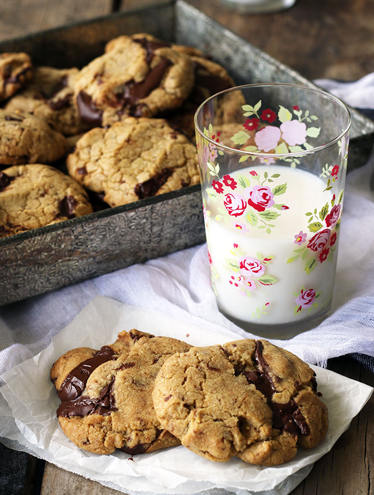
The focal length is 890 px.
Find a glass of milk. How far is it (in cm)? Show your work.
Pixel: (271, 202)
Edge pixels: (271, 83), (274, 334)
Apparent span = √((274 − 271)² + (334 − 83)²) = 251 px
Physical span ≈ 13.5 cm
Depth = focal length × physical span ÷ apparent span = 890 × 13.5 ÷ 251 = 47.9 cm
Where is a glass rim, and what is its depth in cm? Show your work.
Pixel: (276, 154)
Edge pixels: (193, 121), (351, 121)
Apparent span = 351 − 193 = 158 px
Physical span ≈ 7.8 cm
Depth = focal length × physical span ÷ apparent span = 890 × 7.8 ÷ 158 = 43.9 cm
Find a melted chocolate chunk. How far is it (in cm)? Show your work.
Pixel: (268, 389)
Edge pixels: (256, 341), (297, 434)
Apparent span = √((297 − 256)² + (434 − 341)²) = 102 px
Physical span ≈ 4.8 cm
Depth = focal length × physical span ÷ apparent span = 890 × 4.8 ÷ 102 = 41.9 cm
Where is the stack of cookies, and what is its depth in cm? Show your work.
Pixel: (189, 400)
Edge pixels: (57, 389), (325, 408)
Apparent span = √((325 − 57)² + (408 − 389)²) = 269 px
Physical span ≈ 12.8 cm
Depth = focal length × physical span ÷ apparent span = 890 × 12.8 ÷ 269 = 42.3 cm
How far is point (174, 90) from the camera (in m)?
0.590
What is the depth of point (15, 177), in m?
0.540
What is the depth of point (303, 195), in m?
0.464
